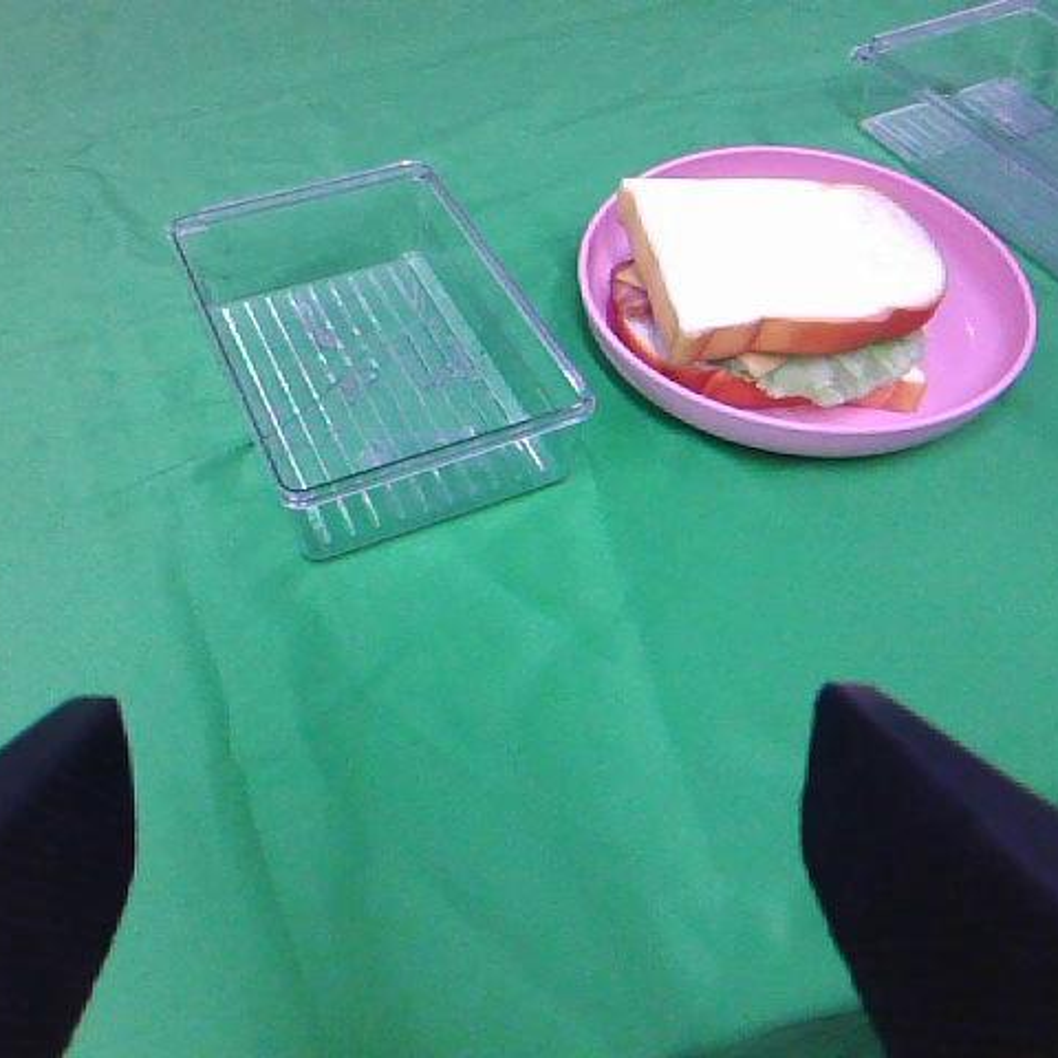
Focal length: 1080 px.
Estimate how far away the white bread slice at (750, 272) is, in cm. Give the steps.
Physical size ≈ 13.1 cm
Edge pixels: (640, 272), (944, 272)
Apparent size = 944 − 640 = 304 px
Depth = focal length × physical size ÷ apparent size = 1080 × 13.1 ÷ 304 = 46.5 cm
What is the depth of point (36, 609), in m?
0.428
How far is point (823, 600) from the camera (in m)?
0.434
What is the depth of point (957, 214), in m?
0.551
